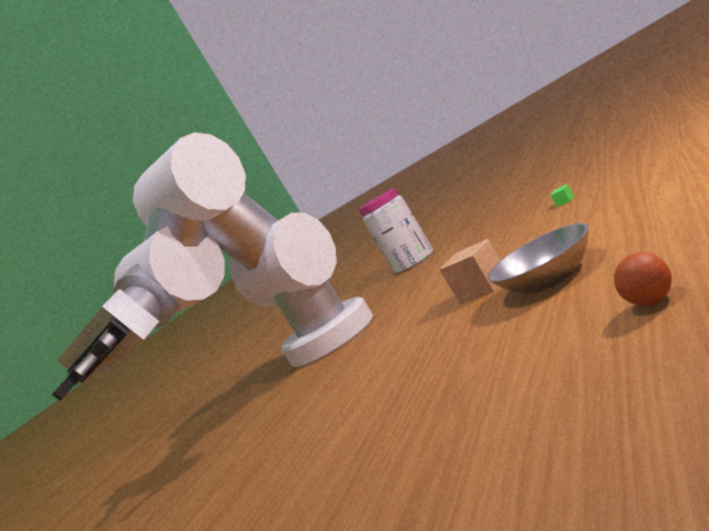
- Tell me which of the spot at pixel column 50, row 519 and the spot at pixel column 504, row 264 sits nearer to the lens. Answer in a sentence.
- The spot at pixel column 504, row 264 is closer to the camera.
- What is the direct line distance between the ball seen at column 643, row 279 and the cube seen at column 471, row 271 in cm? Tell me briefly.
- About 29cm, straight-line.
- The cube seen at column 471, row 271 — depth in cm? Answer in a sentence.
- I'd say 76cm.
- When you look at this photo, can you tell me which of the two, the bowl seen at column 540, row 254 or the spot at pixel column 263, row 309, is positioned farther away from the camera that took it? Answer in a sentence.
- It would be the spot at pixel column 263, row 309.
